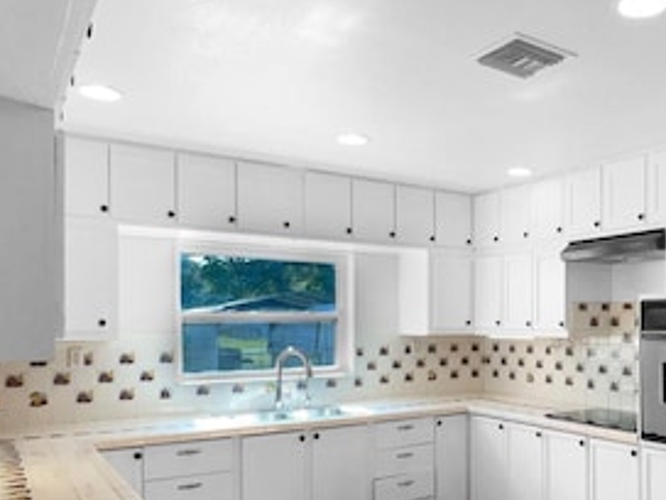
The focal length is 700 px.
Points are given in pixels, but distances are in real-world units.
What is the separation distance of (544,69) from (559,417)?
2.18 meters

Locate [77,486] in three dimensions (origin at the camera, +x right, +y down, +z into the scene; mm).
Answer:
(-846, 822, 2544)

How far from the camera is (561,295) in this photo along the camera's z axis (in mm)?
4141

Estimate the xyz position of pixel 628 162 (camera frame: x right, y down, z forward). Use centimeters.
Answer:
(160, -49, 368)

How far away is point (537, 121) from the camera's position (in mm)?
3230

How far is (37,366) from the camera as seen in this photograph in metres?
4.16

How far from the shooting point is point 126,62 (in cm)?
293

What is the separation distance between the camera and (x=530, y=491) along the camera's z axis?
396 cm

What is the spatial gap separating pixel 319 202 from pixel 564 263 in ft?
5.11

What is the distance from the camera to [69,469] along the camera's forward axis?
113 inches

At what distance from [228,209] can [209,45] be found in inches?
67.9

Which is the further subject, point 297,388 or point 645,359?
point 297,388

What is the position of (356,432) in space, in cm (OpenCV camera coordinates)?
(15, 113, 428)

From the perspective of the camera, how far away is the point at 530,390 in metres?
4.91

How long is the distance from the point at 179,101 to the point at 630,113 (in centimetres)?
194

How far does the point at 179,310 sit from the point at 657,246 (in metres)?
2.79

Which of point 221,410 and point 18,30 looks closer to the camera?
point 18,30

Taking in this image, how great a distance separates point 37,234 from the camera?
2.11 metres

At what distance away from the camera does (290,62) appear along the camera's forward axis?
2770mm

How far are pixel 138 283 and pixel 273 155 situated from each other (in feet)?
3.49

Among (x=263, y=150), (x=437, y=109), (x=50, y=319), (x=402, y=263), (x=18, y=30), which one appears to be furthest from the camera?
(x=402, y=263)

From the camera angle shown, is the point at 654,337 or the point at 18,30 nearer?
the point at 18,30

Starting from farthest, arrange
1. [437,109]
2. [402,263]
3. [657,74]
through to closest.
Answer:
1. [402,263]
2. [437,109]
3. [657,74]
